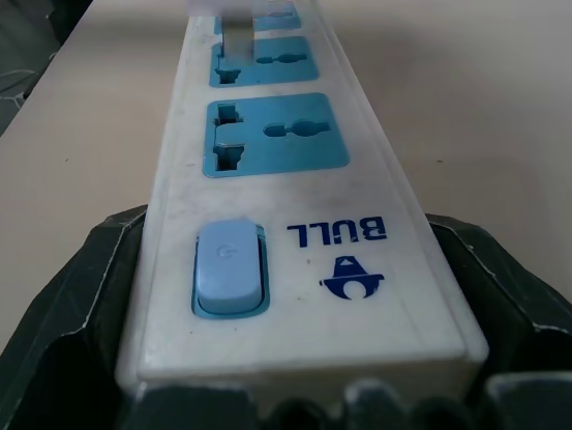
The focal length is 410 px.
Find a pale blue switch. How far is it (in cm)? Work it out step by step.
Position in the image: (227, 281)
Endpoints: (195, 268), (259, 265)
Span in pixels = sqrt((259 - 195)^2 + (268 - 265)^2) = 64 px
Real span ≈ 1.0 cm
Distance = focal length * real span / span in pixels = 410 * 1.0 / 64 = 6.4 cm
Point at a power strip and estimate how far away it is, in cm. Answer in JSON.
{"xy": [294, 278], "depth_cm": 6.6}
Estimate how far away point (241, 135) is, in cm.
9.4
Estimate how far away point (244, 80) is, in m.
0.113
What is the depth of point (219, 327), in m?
0.062
